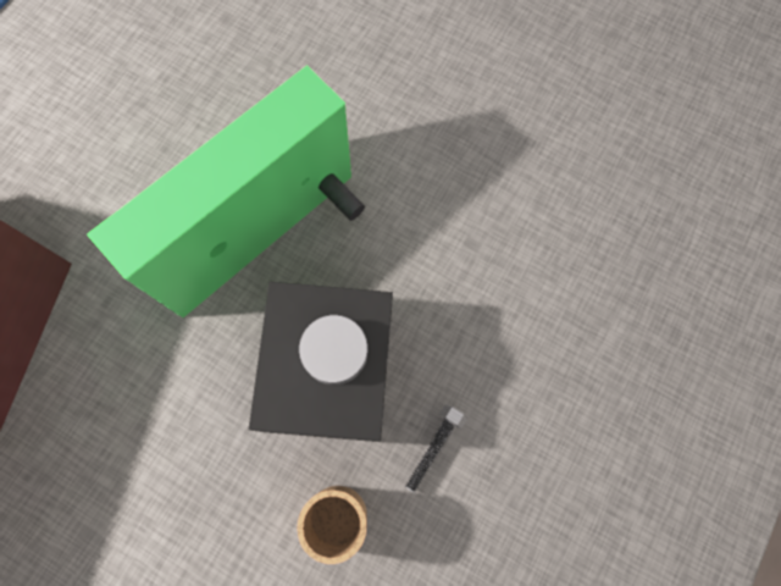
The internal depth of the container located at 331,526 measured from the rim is 3.6 centimetres.
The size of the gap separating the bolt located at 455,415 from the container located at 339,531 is 2.3 centimetres.
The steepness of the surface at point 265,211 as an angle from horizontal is 90°.
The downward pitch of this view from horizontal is 75°.
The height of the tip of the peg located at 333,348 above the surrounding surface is 1.2 centimetres.
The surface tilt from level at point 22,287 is 90°.
